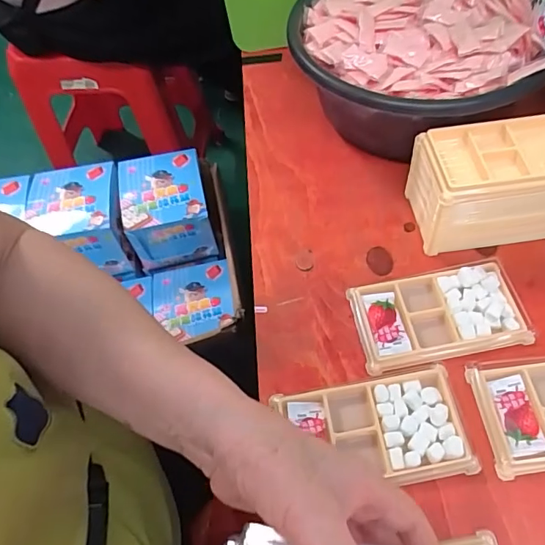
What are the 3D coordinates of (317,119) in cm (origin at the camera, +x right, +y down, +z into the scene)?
(5.2, -17.5, 54.0)

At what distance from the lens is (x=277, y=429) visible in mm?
251

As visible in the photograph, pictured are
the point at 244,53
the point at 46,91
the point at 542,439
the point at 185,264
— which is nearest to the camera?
the point at 542,439

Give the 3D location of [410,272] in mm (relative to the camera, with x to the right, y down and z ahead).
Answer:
(124, 0, 415)

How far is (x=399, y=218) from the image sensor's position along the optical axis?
0.454 metres

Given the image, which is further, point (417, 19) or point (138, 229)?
point (138, 229)

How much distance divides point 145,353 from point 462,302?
0.837ft

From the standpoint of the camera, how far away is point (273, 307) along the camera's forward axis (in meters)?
0.413

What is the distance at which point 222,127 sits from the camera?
149.3cm

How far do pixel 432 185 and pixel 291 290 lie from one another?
15.2cm

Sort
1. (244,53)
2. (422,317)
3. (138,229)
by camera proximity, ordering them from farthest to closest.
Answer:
(138,229)
(244,53)
(422,317)

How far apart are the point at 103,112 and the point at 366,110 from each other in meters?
1.208

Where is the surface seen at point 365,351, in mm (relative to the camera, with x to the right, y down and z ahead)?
(77, 64, 382)

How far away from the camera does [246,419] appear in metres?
0.256

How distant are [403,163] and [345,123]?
0.237 ft

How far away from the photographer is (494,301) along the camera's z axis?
380mm

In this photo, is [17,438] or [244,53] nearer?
[17,438]

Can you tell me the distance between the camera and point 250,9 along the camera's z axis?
0.732 meters

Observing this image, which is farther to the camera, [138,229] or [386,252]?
[138,229]

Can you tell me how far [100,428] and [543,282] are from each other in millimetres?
386

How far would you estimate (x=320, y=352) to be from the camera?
0.382 metres

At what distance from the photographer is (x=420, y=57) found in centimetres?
44.3

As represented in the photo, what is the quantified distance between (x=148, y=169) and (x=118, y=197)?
0.076 m
